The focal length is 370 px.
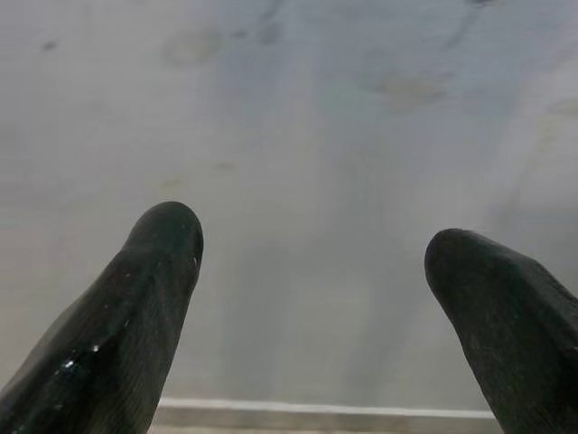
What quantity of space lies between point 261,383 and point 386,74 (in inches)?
26.45

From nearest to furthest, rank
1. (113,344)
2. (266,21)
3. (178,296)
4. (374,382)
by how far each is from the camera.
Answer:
(113,344), (178,296), (266,21), (374,382)

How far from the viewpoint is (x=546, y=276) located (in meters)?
0.072

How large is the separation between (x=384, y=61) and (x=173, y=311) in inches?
18.90

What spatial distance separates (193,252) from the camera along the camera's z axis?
9.3 cm

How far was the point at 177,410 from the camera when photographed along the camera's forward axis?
2.717 ft

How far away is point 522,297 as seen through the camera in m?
0.068

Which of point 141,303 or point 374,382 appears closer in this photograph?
point 141,303

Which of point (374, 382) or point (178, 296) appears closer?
point (178, 296)

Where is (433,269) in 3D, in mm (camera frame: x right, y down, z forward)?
(39, 15, 101)

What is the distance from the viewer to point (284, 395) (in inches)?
32.70

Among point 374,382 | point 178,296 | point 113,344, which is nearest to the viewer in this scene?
point 113,344

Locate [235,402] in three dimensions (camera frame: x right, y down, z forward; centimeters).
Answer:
(-12.8, 42.5, 83.6)

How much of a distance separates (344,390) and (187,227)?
0.845 m

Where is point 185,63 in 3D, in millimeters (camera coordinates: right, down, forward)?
(-136, -196, 473)

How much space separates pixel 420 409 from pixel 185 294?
0.952 metres

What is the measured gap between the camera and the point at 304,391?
828 mm

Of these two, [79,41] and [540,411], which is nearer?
[540,411]

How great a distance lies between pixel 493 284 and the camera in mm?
75

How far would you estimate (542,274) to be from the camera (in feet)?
0.237

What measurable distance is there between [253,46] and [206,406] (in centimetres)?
75.2

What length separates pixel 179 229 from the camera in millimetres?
89
